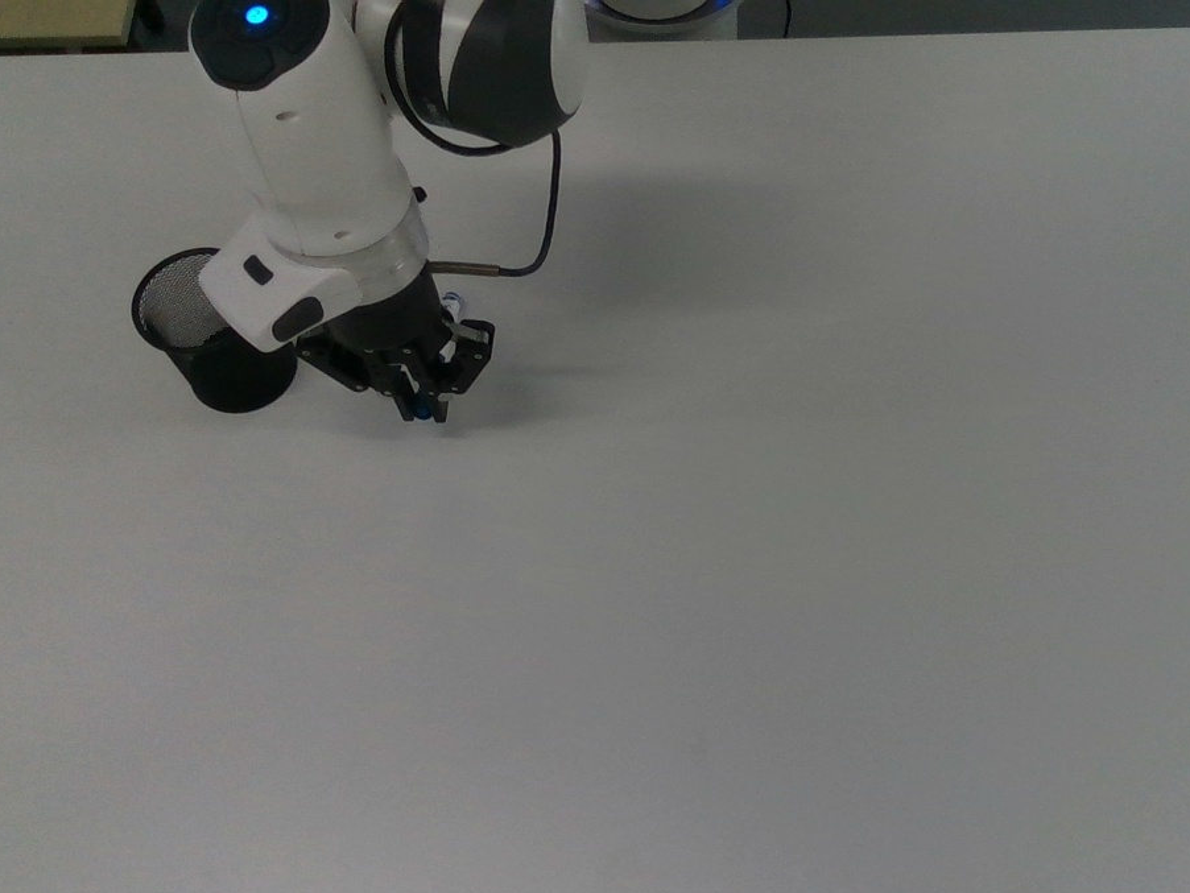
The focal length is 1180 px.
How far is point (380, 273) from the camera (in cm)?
68.3
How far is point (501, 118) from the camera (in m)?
0.641
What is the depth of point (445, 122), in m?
0.668
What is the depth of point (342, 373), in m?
0.818
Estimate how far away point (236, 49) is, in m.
0.557
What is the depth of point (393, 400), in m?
0.858
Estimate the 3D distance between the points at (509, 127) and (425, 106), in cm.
4.9
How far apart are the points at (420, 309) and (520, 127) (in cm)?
14.9
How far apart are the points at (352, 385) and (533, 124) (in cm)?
27.1
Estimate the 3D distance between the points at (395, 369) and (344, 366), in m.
0.037
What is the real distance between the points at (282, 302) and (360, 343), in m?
0.081
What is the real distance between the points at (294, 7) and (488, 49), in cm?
9.8
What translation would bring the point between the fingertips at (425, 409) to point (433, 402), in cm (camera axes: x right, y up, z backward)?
1.4, 0.3, 2.9
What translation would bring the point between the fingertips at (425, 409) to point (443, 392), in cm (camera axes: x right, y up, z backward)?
2.3, 1.0, 3.4
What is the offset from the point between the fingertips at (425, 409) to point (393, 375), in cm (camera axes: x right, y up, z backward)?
-1.1, 2.2, 4.1
